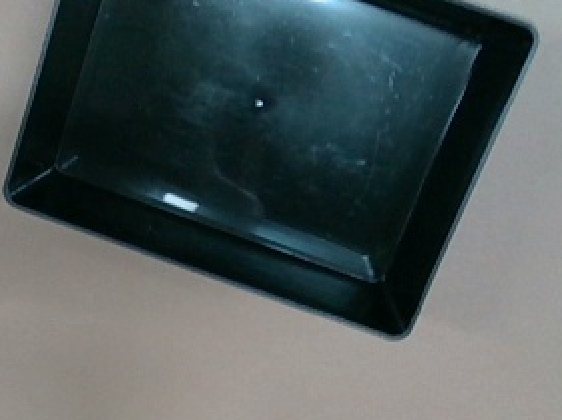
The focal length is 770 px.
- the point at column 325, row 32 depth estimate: 63.1 cm
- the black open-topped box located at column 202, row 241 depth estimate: 63.4 cm
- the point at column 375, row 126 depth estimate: 64.8 cm
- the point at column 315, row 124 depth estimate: 64.8 cm
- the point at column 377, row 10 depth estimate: 62.6 cm
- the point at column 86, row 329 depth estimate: 69.1 cm
